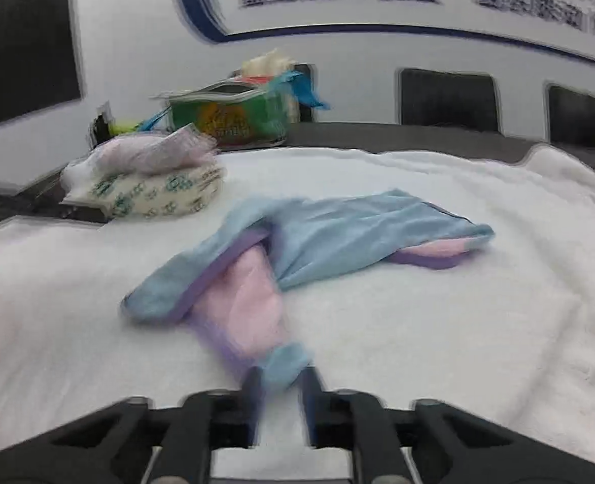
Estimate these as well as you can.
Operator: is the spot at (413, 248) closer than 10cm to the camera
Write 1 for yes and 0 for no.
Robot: 0
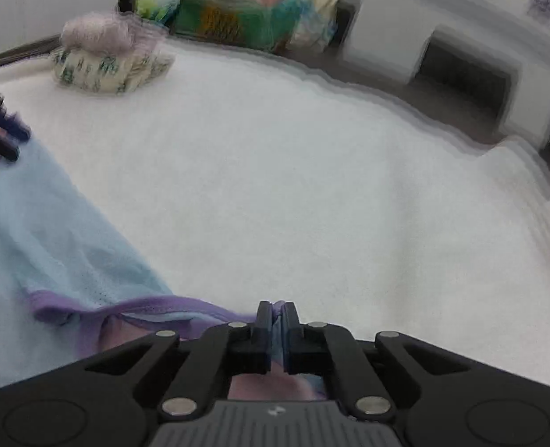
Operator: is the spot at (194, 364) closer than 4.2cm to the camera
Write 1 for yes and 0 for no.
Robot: 0
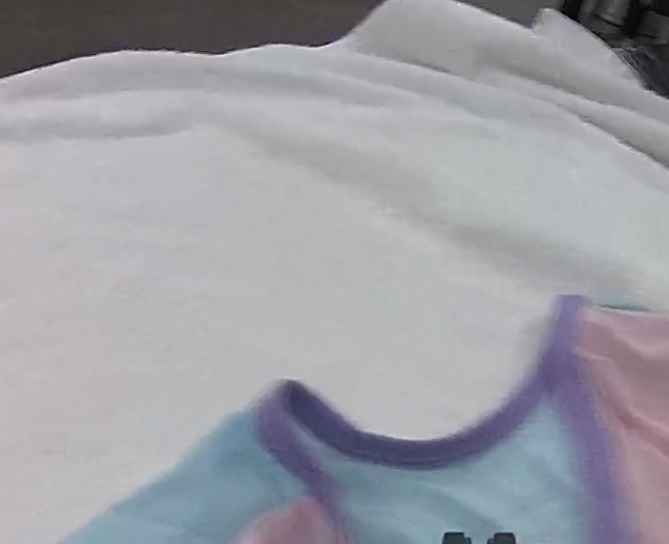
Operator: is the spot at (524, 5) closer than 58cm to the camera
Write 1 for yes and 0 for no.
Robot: 0
